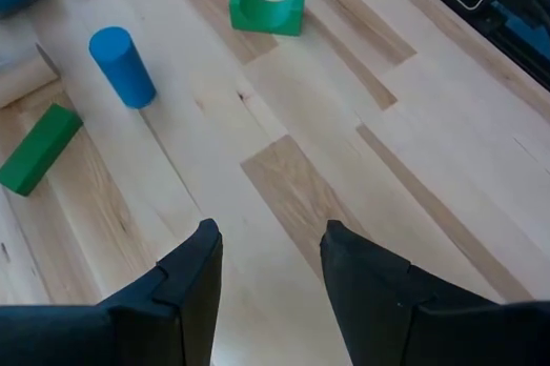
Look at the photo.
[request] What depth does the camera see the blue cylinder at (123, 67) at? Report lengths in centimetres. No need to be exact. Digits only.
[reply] 24
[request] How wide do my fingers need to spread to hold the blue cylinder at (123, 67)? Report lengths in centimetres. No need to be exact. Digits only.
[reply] 3
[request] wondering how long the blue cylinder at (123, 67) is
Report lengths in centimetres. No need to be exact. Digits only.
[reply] 6
